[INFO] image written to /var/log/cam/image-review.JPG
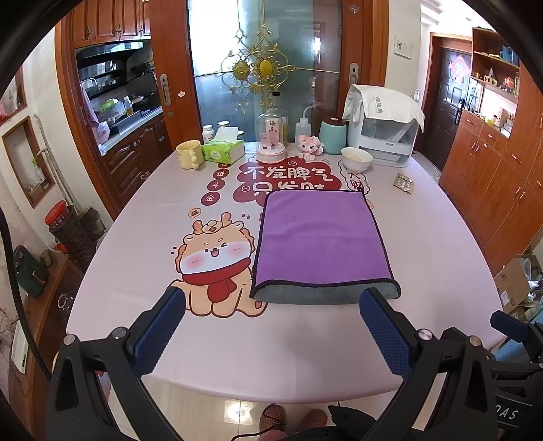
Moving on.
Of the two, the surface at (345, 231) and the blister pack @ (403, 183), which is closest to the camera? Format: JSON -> {"value": "surface at (345, 231)"}
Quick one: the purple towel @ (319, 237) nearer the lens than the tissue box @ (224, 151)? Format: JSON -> {"value": true}
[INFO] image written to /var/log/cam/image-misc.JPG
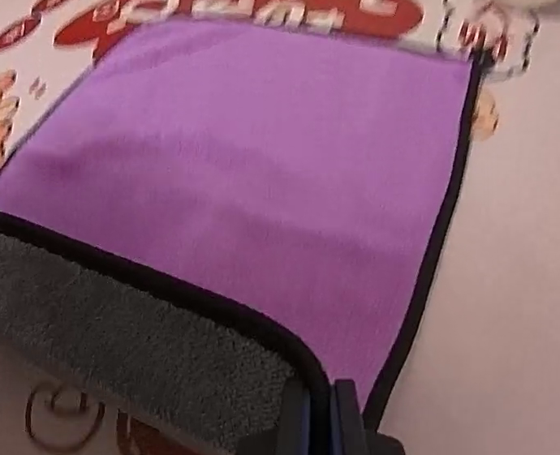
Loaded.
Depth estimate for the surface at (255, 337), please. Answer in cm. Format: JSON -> {"value_cm": 13}
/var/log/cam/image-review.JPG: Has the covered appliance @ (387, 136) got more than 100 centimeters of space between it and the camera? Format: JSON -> {"value": false}
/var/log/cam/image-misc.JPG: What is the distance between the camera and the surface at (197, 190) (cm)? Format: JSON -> {"value_cm": 28}
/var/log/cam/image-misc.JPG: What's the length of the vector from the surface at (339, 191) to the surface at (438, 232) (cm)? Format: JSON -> {"value_cm": 6}
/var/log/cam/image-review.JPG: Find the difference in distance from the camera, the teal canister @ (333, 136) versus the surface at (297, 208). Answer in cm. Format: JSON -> {"value_cm": 18}
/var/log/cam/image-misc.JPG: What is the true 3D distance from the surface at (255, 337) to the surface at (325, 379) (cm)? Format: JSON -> {"value_cm": 2}
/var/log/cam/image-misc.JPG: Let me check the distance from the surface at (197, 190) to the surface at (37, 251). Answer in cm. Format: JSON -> {"value_cm": 13}
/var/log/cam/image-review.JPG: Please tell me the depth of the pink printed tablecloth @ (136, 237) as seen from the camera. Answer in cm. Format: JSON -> {"value_cm": 48}
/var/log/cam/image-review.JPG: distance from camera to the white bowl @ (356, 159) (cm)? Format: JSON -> {"value_cm": 66}
